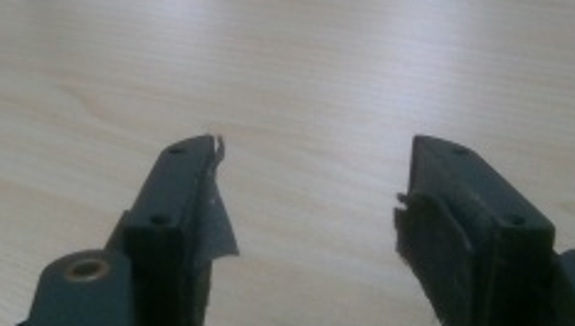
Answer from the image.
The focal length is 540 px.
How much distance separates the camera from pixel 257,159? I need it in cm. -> 24.1
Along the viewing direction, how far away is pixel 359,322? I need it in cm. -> 17.0
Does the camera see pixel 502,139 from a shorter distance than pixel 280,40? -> Yes.
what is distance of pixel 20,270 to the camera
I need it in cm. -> 18.6
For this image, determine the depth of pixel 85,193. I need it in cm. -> 22.1
